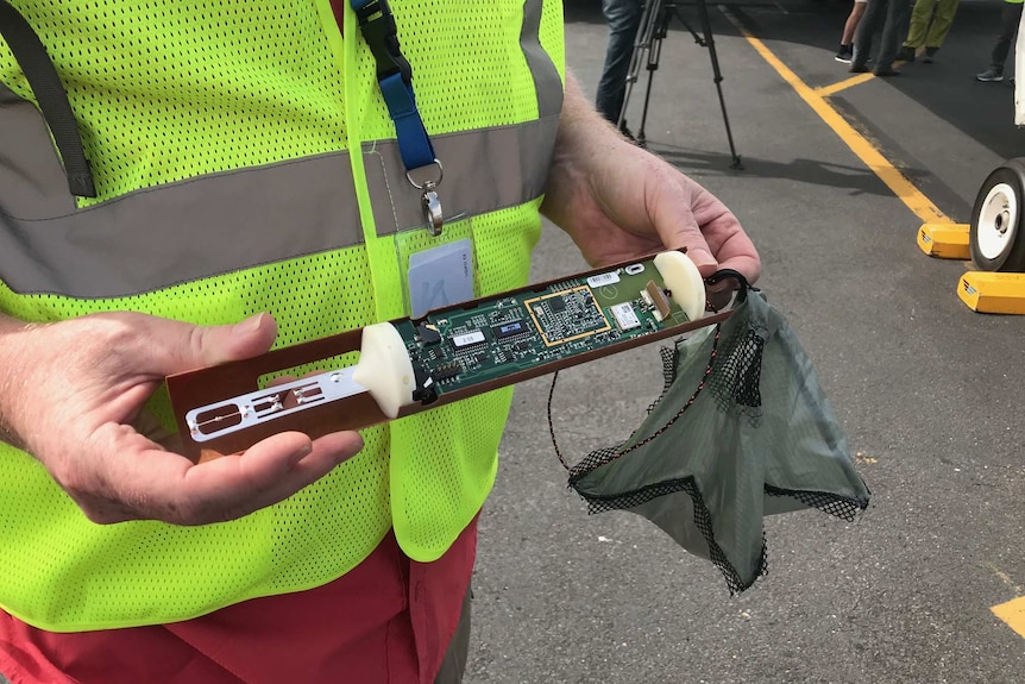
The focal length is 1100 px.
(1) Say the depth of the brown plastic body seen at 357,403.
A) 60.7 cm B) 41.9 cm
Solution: A
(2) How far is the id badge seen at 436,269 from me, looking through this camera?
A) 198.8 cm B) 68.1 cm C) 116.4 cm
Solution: B
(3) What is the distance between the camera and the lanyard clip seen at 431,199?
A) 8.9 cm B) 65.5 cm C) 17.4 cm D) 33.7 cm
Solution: B
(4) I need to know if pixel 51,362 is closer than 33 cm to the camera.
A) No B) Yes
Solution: A
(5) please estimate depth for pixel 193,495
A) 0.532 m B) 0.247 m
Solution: A
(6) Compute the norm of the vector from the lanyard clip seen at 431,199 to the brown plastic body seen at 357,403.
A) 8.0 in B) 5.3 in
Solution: B
